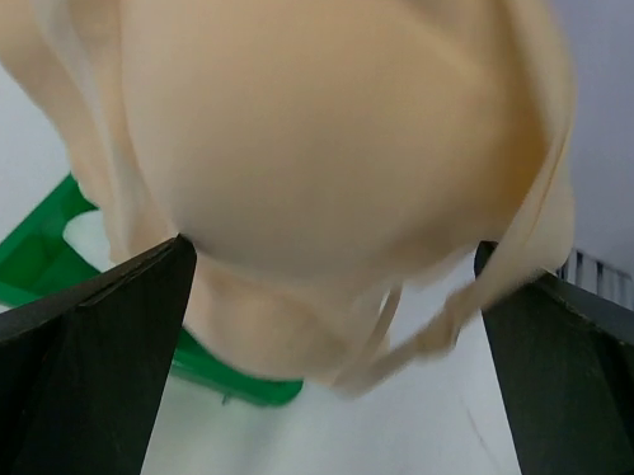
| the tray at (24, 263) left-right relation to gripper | Left. |
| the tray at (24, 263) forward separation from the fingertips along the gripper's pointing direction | 116 millimeters. |
